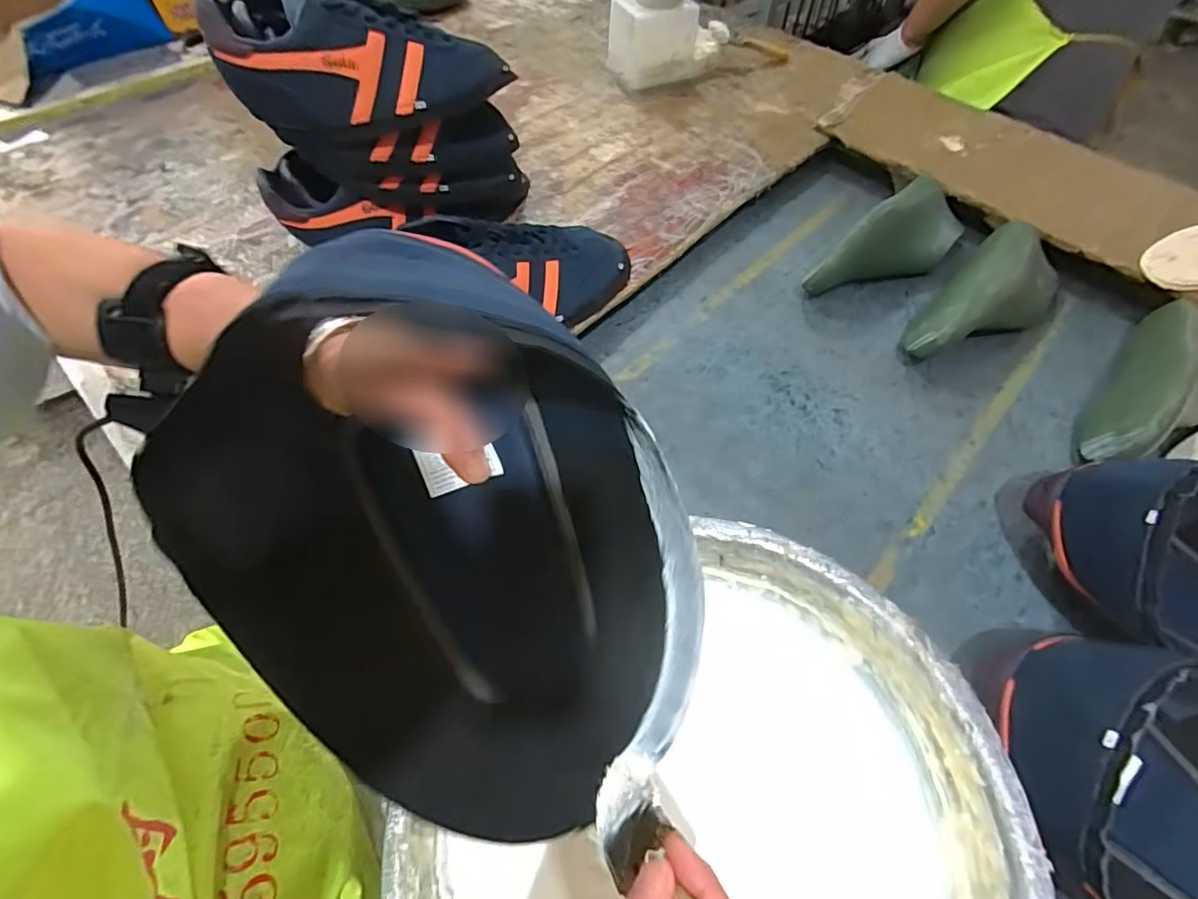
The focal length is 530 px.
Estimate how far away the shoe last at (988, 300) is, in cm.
62.8
